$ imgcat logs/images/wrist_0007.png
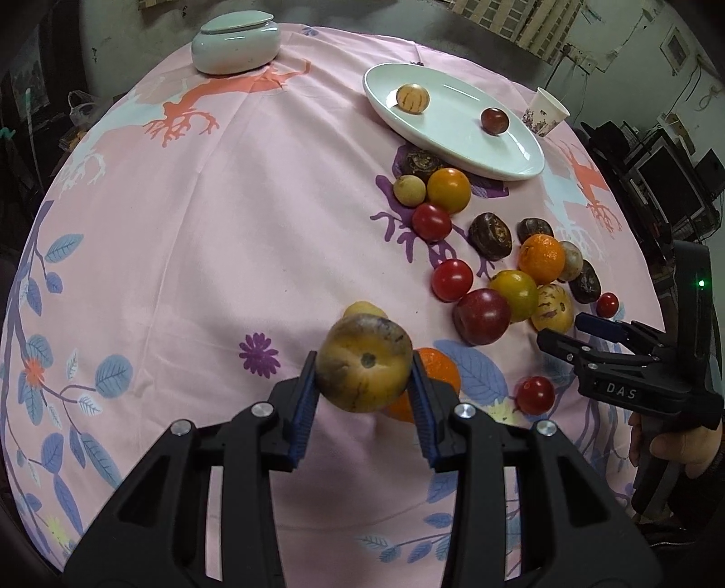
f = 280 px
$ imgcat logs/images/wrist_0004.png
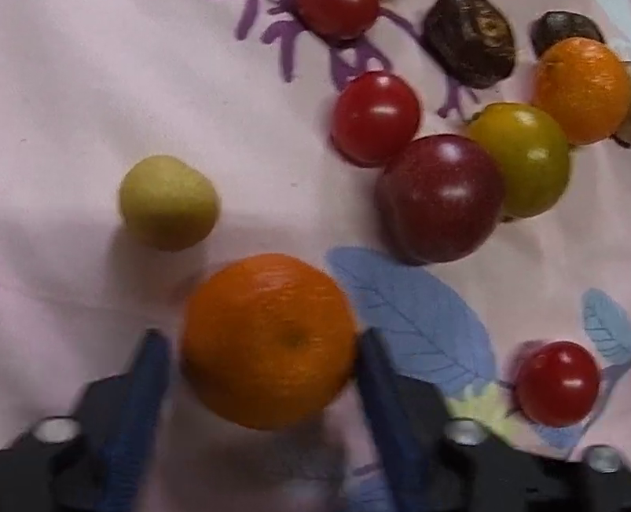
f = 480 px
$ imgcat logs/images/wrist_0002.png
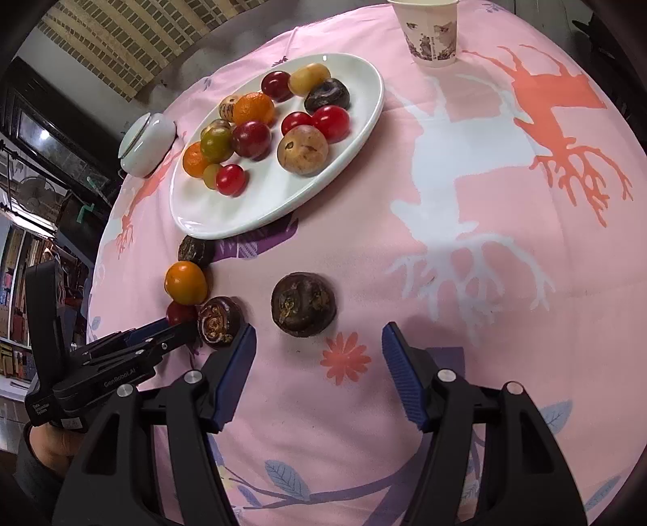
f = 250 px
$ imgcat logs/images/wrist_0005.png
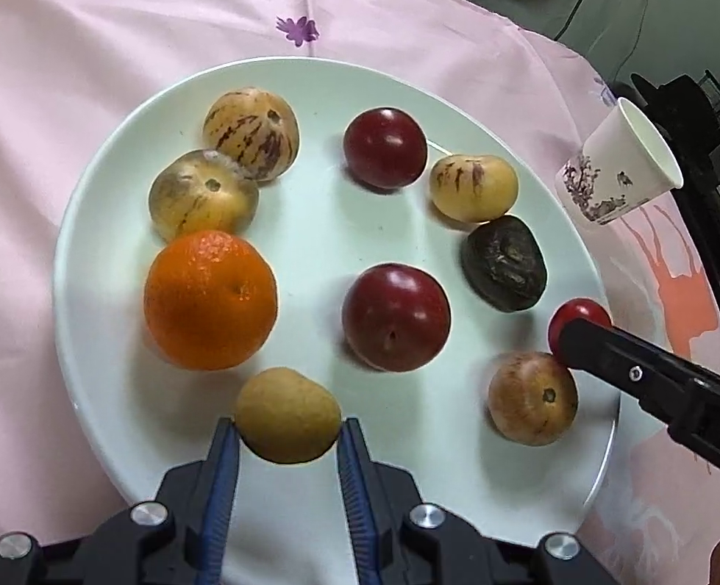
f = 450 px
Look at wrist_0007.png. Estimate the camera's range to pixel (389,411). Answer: ~14.8 cm
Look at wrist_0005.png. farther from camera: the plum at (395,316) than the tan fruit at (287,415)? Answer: yes
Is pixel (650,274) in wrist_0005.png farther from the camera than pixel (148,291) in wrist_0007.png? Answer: yes
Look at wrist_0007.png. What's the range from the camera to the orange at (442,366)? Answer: ~14.5 cm
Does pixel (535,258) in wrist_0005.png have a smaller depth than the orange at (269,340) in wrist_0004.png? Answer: no
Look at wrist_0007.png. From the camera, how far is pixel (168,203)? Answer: ~18.0 cm
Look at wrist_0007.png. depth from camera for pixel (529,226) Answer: ~24.3 cm
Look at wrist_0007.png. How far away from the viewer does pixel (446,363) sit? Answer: ~14.8 cm
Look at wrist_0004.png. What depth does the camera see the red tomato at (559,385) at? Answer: ~14.3 cm
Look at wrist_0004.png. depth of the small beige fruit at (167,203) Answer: ~12.3 cm
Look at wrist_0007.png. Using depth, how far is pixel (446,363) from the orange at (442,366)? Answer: ~0.4 cm
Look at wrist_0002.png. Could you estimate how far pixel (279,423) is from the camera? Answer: ~15.3 cm
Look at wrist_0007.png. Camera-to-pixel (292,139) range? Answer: ~23.6 cm
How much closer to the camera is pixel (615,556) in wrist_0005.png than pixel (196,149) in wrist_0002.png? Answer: 3.8 cm
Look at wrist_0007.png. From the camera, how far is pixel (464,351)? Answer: ~19.0 cm
